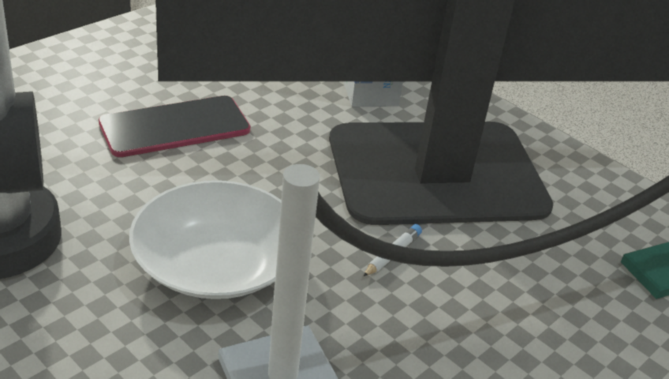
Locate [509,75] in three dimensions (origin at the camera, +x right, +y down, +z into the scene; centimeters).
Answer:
(17.6, -11.5, 88.8)

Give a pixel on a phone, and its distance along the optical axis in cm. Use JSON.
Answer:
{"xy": [173, 125], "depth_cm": 96.5}

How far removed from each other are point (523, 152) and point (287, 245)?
0.46 m

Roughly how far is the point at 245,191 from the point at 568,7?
35.8cm

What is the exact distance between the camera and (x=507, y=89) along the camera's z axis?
8.496 feet

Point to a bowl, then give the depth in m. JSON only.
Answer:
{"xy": [209, 238], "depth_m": 0.835}

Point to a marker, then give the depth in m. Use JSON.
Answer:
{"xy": [401, 241], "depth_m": 0.848}

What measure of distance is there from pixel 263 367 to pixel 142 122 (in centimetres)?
37.0

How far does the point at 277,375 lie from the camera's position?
0.69 m

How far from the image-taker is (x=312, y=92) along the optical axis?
3.482ft

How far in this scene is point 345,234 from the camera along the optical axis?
0.62 meters

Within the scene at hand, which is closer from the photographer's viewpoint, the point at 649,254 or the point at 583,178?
the point at 649,254

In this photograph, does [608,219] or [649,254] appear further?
[649,254]

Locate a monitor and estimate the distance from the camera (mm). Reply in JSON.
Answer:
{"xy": [421, 52], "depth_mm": 855}

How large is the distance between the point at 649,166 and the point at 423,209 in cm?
164.0

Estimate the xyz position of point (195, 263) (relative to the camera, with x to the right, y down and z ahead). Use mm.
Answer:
(-128, 68, 807)

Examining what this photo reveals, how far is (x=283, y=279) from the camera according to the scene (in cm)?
62.5

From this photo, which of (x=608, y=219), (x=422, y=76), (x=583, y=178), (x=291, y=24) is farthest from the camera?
(x=583, y=178)

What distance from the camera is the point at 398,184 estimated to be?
36.21 inches

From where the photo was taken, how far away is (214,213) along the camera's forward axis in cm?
85.3

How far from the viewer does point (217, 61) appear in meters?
0.82
